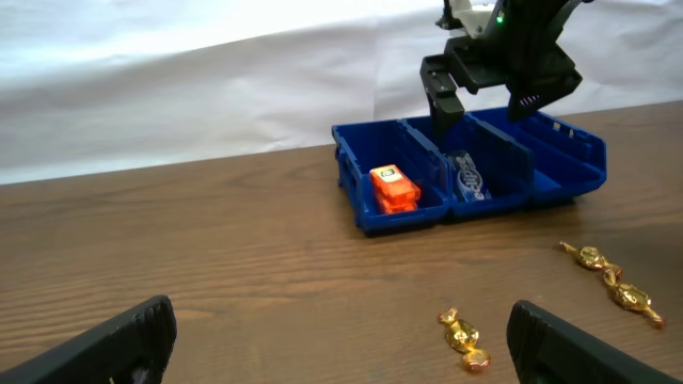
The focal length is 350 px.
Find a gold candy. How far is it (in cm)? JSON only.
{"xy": [461, 332], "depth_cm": 27.2}
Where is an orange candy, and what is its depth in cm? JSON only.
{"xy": [397, 191], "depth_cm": 39.7}
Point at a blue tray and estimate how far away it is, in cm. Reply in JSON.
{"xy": [544, 149], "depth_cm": 47.7}
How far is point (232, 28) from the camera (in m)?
0.510
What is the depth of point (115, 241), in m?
0.412
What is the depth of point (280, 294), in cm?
32.9
